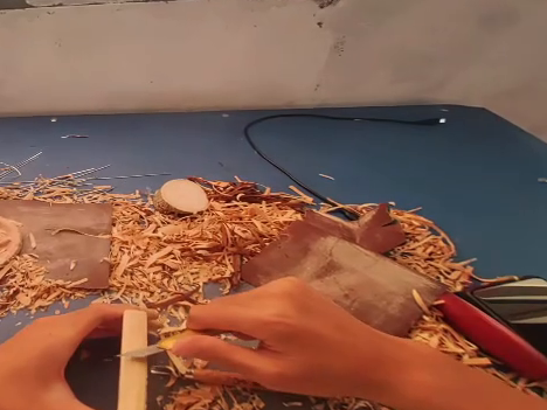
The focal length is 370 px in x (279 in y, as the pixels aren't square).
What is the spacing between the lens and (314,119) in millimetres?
686

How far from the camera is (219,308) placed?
0.863ft

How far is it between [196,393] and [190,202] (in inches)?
9.47

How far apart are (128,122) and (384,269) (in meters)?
0.409

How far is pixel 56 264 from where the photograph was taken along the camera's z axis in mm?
326

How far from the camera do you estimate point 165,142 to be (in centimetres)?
53.7

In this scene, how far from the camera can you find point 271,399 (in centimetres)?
32.8

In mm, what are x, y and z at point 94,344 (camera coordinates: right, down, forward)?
(-138, 163, 297)

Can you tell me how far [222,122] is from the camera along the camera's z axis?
612mm

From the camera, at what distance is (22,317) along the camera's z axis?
28.3 centimetres

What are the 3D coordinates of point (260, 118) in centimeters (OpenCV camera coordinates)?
(-1.8, -18.1, 65.4)

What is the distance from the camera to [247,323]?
0.252 m

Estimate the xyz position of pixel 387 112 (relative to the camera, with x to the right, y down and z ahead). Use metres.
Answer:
(0.157, -0.194, 0.749)

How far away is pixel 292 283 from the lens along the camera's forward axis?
30.5 cm

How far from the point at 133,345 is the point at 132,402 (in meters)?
0.042

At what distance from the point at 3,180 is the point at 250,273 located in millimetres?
321
